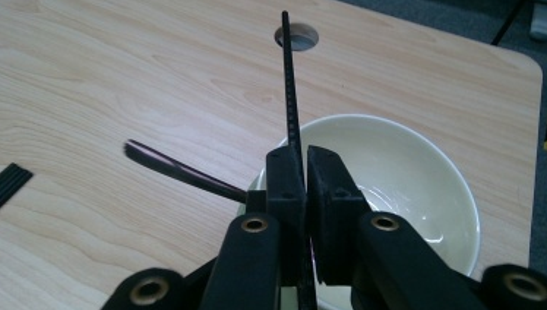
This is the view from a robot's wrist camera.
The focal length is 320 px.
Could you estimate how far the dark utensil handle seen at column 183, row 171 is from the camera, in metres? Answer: 0.144 metres.
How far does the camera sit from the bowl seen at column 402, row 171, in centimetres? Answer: 21.5 centimetres.
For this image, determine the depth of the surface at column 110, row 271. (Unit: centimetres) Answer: 22.2 centimetres.
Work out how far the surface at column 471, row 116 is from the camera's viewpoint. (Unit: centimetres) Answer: 29.7 centimetres.
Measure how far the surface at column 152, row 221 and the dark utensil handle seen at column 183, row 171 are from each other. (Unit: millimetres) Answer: 118 millimetres.
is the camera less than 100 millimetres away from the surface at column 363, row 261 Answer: Yes.
